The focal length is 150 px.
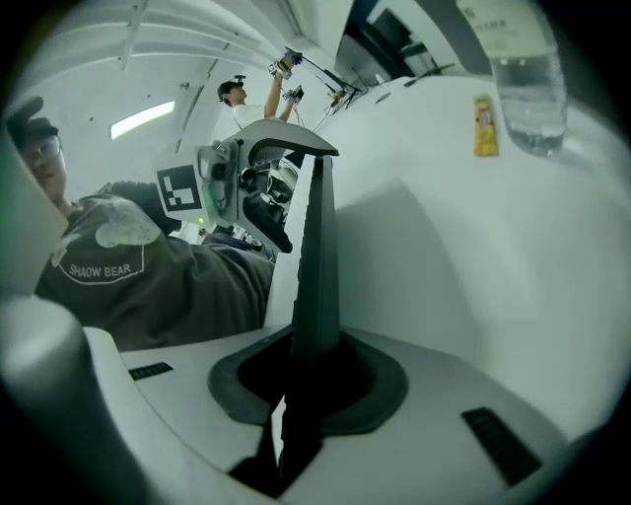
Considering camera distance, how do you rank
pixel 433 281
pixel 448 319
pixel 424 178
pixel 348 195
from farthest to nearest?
pixel 348 195 > pixel 424 178 > pixel 433 281 > pixel 448 319

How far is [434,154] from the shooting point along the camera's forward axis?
0.15m

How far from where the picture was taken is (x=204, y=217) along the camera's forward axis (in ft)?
0.48

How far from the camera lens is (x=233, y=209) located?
17.2 cm

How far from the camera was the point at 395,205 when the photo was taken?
0.17 m

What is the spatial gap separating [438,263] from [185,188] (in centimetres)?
25.9

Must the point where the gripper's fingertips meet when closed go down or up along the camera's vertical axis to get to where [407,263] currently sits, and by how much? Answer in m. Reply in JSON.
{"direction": "up", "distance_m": 0.039}

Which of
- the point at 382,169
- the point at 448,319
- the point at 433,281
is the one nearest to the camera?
the point at 448,319

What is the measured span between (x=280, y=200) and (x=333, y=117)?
6.159 feet

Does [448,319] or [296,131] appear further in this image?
[296,131]

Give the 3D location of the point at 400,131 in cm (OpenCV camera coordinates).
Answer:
(16.3, -22.5, 21.9)

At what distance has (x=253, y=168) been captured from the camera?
14.9cm

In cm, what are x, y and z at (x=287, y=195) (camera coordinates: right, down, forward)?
(-50.1, -96.7, 258.5)

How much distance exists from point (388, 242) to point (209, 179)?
0.670 feet

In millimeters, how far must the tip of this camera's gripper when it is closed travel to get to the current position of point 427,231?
140

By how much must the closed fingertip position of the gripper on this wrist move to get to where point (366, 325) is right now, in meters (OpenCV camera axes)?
(0.056, 0.020, 0.023)

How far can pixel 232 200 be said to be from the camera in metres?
0.16

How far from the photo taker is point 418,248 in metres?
0.13

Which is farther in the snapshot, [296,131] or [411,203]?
[411,203]

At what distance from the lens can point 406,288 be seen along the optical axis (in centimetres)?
11.9

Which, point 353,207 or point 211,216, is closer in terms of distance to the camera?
point 211,216

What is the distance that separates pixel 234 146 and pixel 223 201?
6.6 centimetres

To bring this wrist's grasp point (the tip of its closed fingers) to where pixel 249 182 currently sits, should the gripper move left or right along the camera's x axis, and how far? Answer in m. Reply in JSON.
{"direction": "left", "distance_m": 0.069}

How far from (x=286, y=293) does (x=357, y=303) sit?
0.19m

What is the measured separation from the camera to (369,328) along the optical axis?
0.13 m

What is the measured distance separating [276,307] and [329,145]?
0.30 metres

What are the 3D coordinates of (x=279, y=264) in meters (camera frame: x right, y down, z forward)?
(-0.096, 0.041, 0.394)
